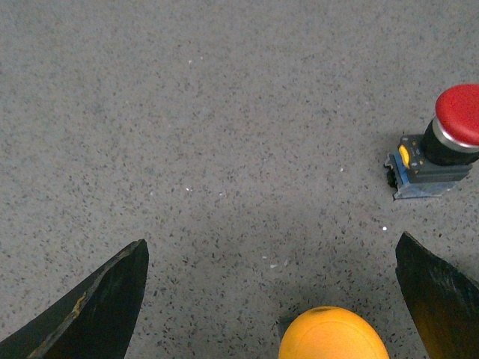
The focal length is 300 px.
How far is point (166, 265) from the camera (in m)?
0.192
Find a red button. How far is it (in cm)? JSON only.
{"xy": [455, 119], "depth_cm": 14.5}
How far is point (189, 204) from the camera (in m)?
0.211
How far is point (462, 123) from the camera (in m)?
0.144
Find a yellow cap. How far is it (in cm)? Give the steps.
Position in the image: (333, 335)
Endpoints: (285, 332), (376, 332)
Span in the image = 376 − 285 = 91 px
Real span ≈ 3.2 cm
Distance from the camera = focal length × real span ÷ span in the image = 300 × 3.2 ÷ 91 = 10.5 cm
